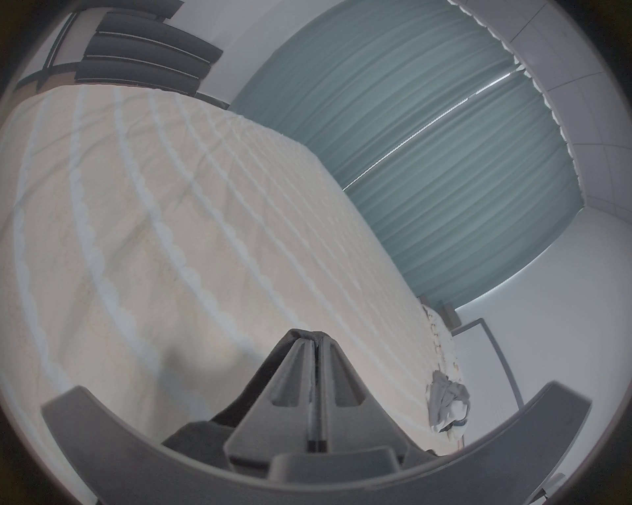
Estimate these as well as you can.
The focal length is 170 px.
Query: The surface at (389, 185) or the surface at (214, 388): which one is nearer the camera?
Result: surface at (214, 388)
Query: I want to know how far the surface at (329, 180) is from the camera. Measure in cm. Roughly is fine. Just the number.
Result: 100
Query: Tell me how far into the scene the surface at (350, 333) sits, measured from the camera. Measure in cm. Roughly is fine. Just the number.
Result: 30
